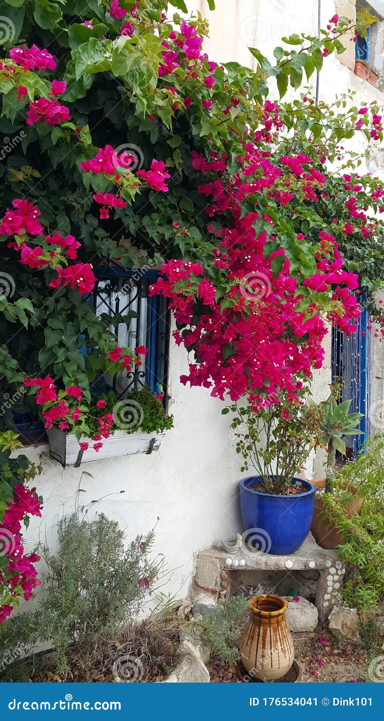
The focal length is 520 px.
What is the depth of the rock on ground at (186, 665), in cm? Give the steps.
Edges: (164, 680), (210, 680)
True span ≈ 19.7 cm
Span in the image = 210 - 164 = 46 px
Distance = focal length · true span / span in the image = 520 · 19.7 / 46 = 222.7 cm
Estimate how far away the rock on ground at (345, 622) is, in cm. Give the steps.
Edges: (344, 606), (344, 639)
True span ≈ 20.1 cm
Span in the image = 639 - 606 = 33 px
Distance = focal length · true span / span in the image = 520 · 20.1 / 33 = 316.7 cm
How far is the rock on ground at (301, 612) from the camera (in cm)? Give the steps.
Edges: (301, 596), (301, 633)
True span ≈ 22.0 cm
Span in the image = 633 - 596 = 37 px
Distance = focal length · true span / span in the image = 520 · 22.0 / 37 = 309.2 cm
